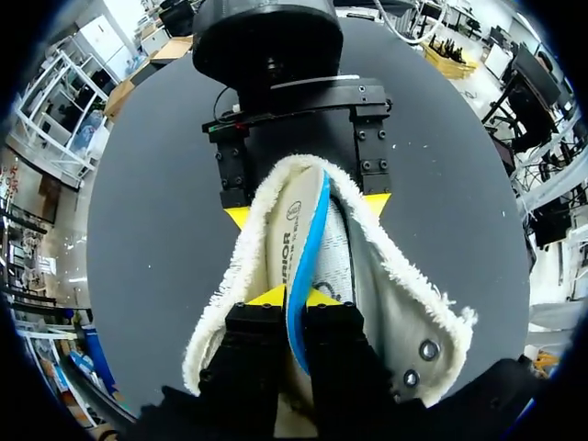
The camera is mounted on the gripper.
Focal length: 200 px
### Pixel (345, 78) or pixel (421, 111), which one's closer? Use a full sentence.
For pixel (421, 111) versus pixel (345, 78), closer to the camera is pixel (345, 78).

### Check which of pixel (193, 245) and pixel (191, 159) is farther from the camera. Use a full sentence.
Of the two, pixel (193, 245) and pixel (191, 159), the farther is pixel (191, 159).

### What is the distance between the camera and pixel (344, 81)? Use a full sentence.
The distance from the camera to pixel (344, 81) is 97 millimetres.

### i need the depth for pixel (277, 187)
Use a full sentence.
Pixel (277, 187) has a depth from the camera of 126 millimetres.

### If you measured straight from pixel (344, 81) to pixel (421, 111) with a ruler, what would you get? Use a full sentence.
The distance of pixel (344, 81) from pixel (421, 111) is about 148 millimetres.

